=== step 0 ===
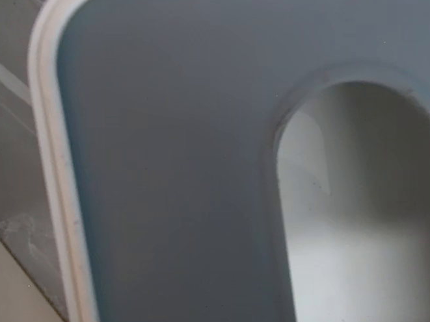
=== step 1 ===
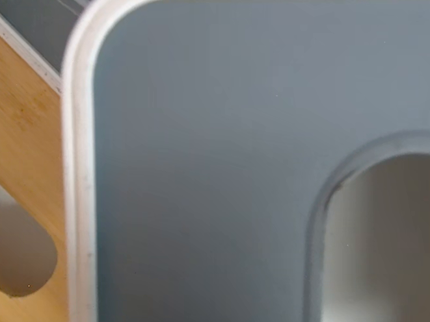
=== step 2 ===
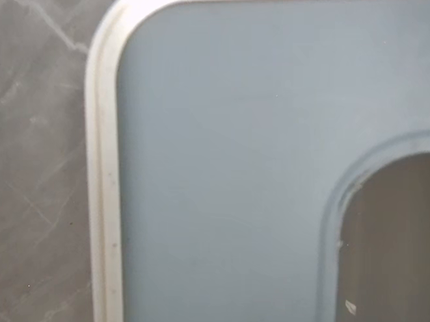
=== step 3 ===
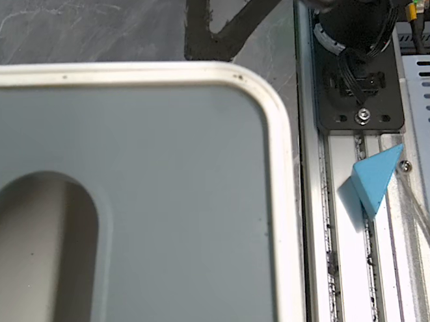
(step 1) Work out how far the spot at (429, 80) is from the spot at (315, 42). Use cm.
2.0 centimetres.

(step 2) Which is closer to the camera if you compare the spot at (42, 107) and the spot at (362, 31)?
The spot at (362, 31).

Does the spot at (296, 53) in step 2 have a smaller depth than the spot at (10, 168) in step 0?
Yes.

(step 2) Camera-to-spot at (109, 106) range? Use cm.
7.9 centimetres.

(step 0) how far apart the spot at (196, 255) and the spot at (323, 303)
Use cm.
7.4 centimetres.

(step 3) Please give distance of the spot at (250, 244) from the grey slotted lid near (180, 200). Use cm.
2.0 centimetres.

